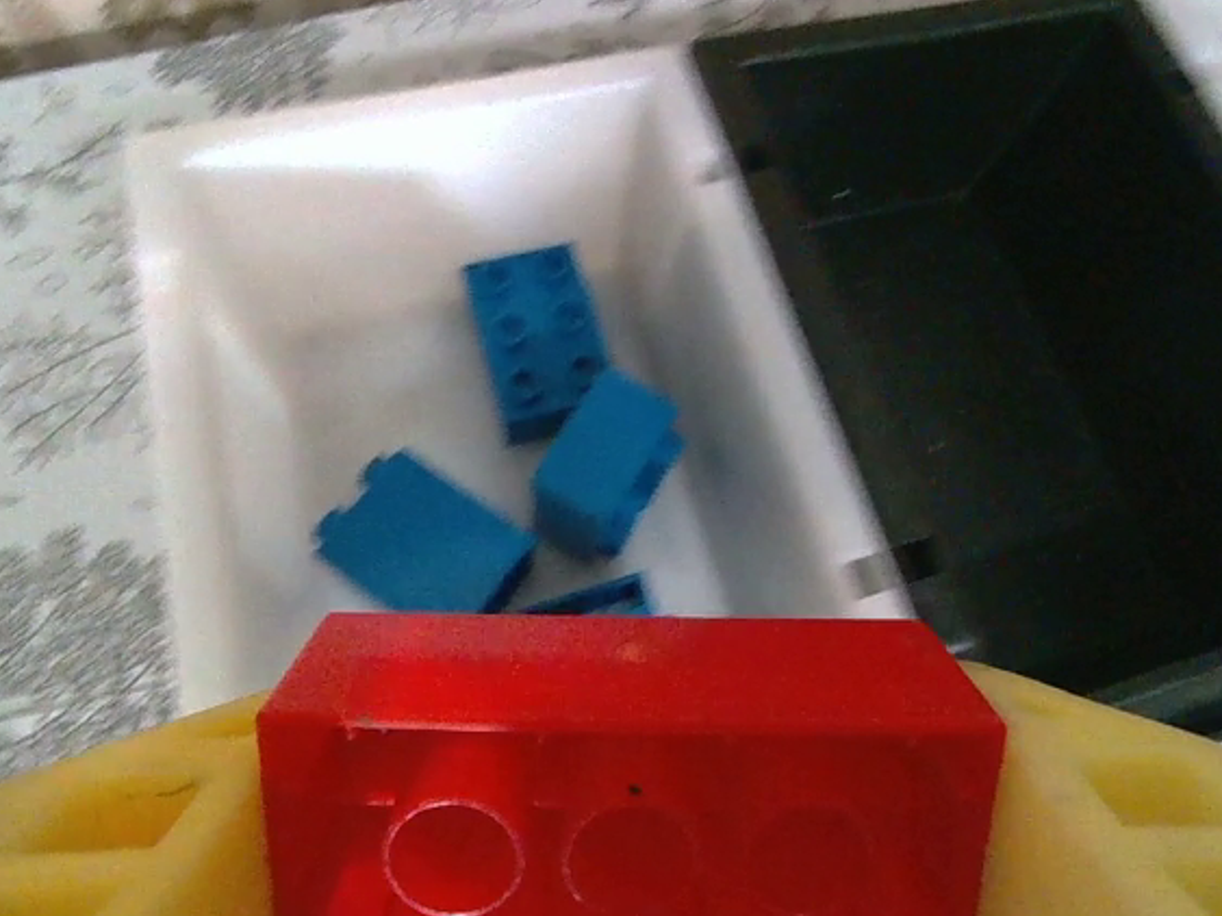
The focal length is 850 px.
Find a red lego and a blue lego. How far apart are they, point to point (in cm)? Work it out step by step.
Red lego: pixel (500, 773), depth ≈ 6.7 cm
Blue lego: pixel (532, 302), depth ≈ 22.7 cm
Gap across the image ≈ 5.9 cm
Depth gap = 22.7 − 6.7 = 16.0 cm
Distance = √(gap across the image² + depth gap²) = √(5.9² + 16.0²) = 17.1 cm
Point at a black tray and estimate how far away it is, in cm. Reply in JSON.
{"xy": [1045, 281], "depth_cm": 25.2}
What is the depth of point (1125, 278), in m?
0.223
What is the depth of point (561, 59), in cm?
28.7
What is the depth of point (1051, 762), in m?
0.068
